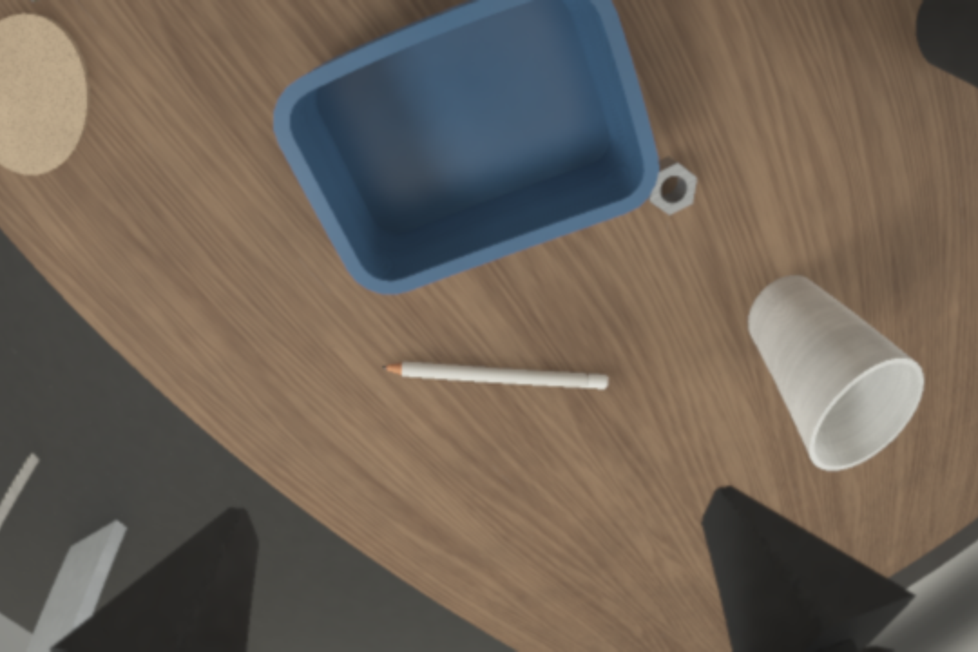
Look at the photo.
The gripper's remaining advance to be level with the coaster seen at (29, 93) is twenty-one centimetres.
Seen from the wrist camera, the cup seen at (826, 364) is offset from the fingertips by twenty centimetres right.
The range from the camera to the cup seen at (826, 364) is twenty-five centimetres.
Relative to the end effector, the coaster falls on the left.
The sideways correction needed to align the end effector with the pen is three centimetres right.
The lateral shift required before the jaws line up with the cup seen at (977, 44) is twenty-eight centimetres right.
